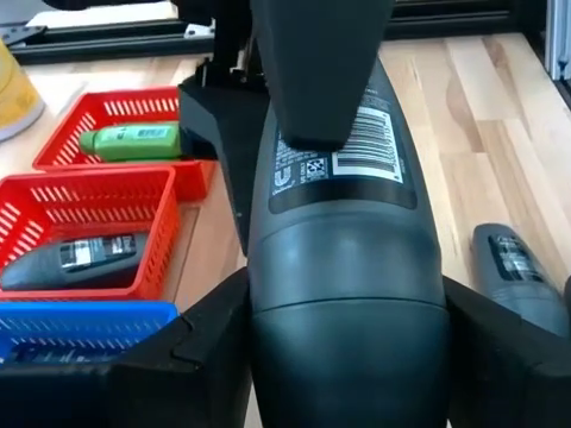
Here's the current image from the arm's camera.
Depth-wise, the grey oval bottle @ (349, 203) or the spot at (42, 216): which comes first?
the grey oval bottle @ (349, 203)
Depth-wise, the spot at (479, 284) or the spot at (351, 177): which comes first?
the spot at (351, 177)
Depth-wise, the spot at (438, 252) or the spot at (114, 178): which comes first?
the spot at (438, 252)
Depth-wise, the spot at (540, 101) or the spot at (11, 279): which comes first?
the spot at (11, 279)
